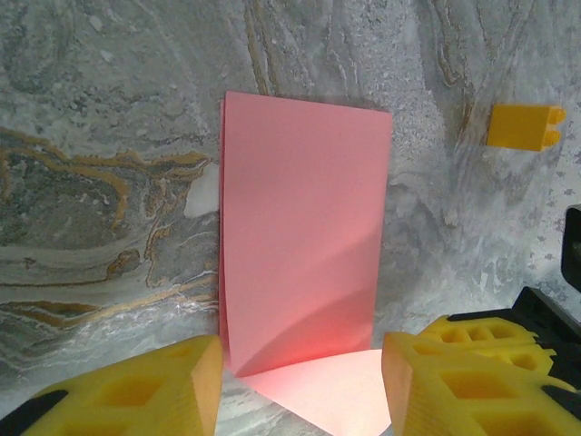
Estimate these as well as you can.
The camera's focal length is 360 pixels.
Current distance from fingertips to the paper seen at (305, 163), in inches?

It measures 2.9 in.

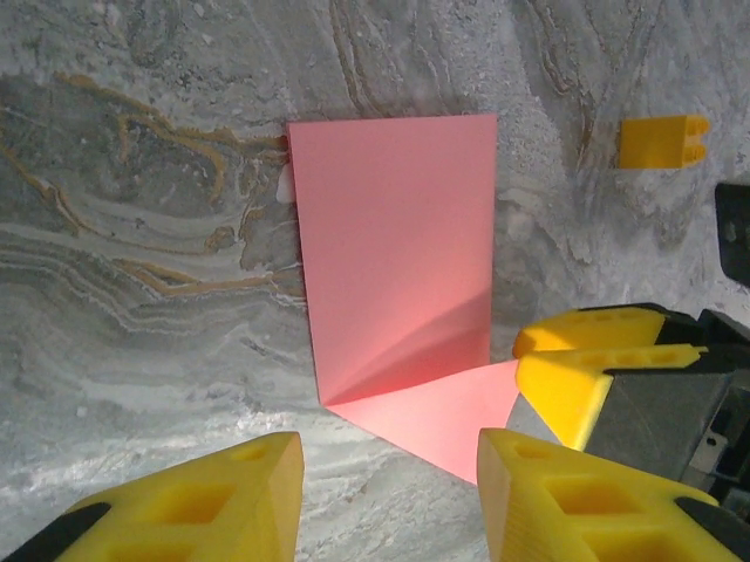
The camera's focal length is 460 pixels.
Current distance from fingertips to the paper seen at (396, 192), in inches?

It measures 4.1 in.

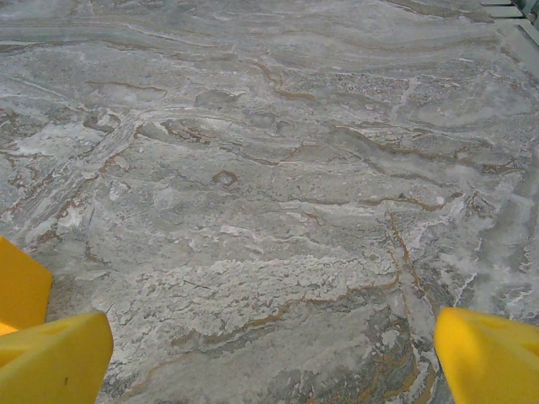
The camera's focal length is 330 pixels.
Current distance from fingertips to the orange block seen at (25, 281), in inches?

It measures 4.5 in.

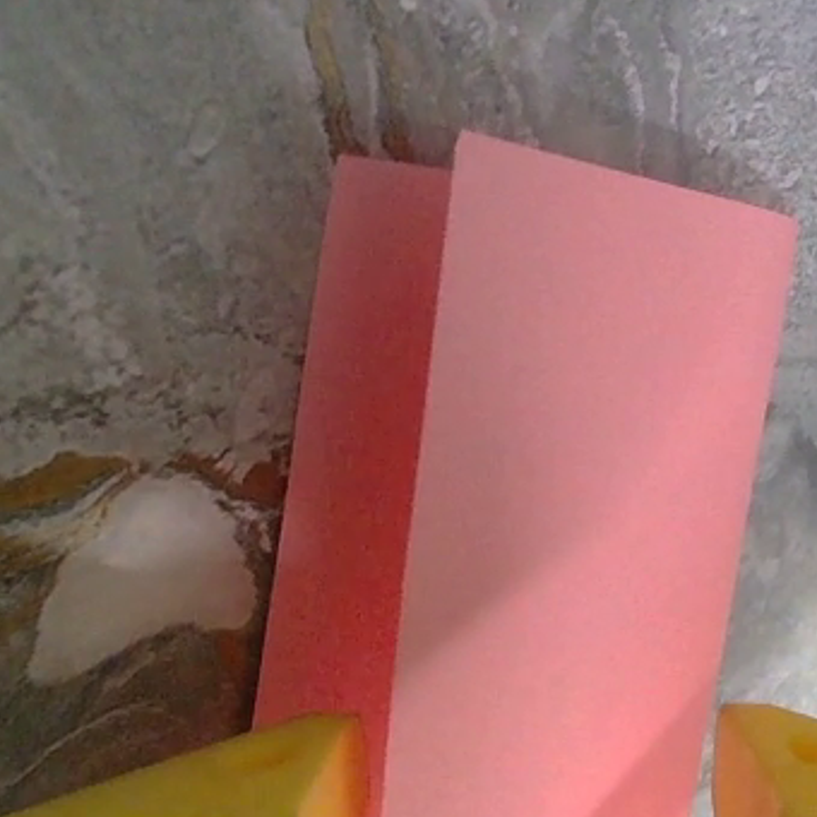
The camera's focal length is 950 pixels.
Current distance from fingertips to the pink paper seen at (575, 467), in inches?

It measures 1.1 in.

